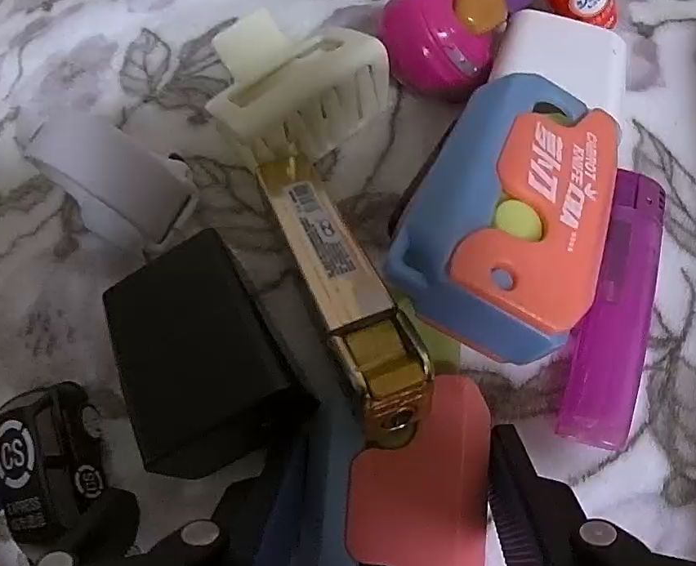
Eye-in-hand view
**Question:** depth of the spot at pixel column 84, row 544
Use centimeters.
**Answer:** 9 centimeters.

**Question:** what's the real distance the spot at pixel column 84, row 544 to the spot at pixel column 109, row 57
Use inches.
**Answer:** 8 inches.

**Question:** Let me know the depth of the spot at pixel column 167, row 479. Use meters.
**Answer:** 0.13 meters.

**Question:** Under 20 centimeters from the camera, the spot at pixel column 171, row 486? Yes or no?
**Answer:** Yes.

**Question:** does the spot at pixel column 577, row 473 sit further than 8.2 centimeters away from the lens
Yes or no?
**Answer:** Yes.

